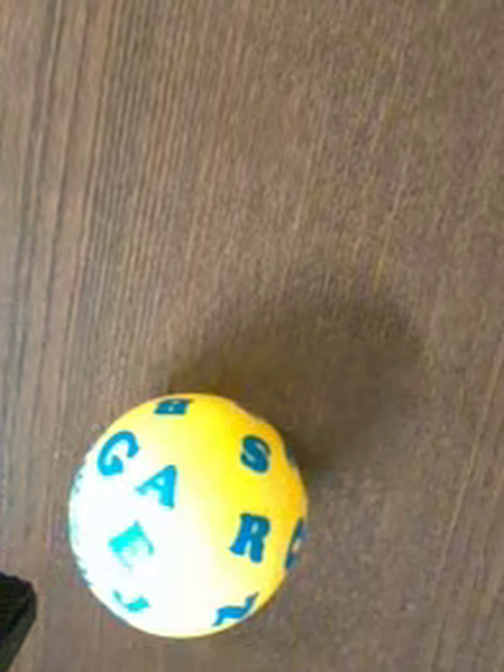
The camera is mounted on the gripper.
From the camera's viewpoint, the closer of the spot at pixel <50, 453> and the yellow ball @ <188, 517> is the yellow ball @ <188, 517>.
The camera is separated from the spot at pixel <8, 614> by 9 cm.
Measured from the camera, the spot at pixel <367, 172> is 26 cm away.
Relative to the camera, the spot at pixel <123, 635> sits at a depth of 31 cm.
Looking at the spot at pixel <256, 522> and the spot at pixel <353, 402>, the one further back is the spot at pixel <353, 402>.
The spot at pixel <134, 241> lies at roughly 26 cm from the camera.
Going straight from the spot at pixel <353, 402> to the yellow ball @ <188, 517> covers 8 cm.
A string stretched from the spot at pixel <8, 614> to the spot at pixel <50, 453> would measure 19 cm.
